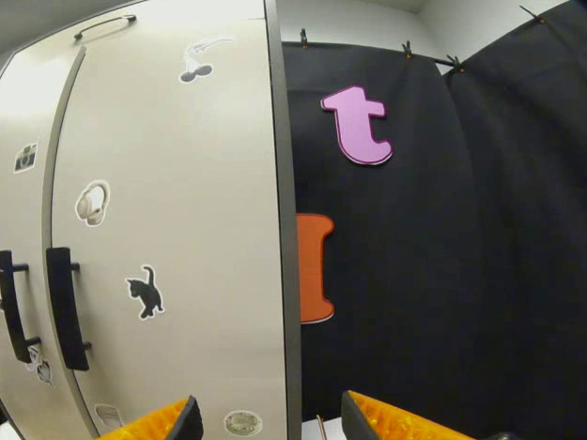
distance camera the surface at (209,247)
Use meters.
0.265

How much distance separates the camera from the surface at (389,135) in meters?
0.794

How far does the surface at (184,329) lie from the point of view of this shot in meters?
0.250

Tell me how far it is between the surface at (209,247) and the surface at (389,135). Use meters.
0.703

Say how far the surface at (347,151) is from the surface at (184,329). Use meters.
0.661

